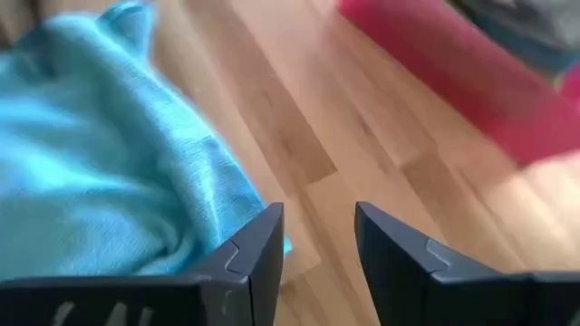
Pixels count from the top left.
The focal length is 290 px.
**How far would the fingers have to move in a straight line to touch the teal towel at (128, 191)?
Options: 137 millimetres | 65 millimetres**
137 millimetres

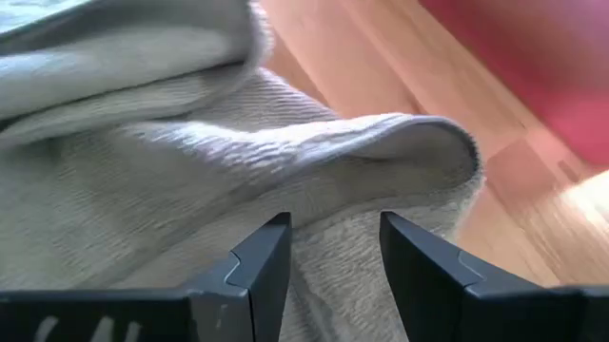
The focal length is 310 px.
**How far would the fingers have to move in a straight line to touch the grey cloth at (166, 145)?
Options: 73 millimetres | 49 millimetres**
73 millimetres

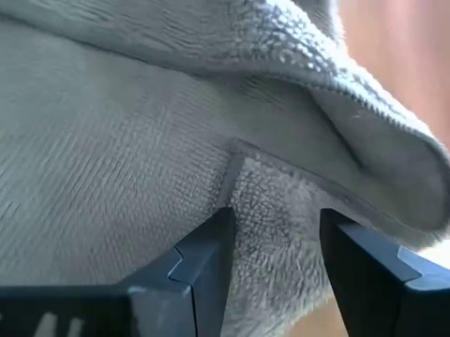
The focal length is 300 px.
**How far would the fingers have to move in a straight line to touch the grey cloth at (109, 92)?
Options: 142 millimetres | 76 millimetres**
76 millimetres

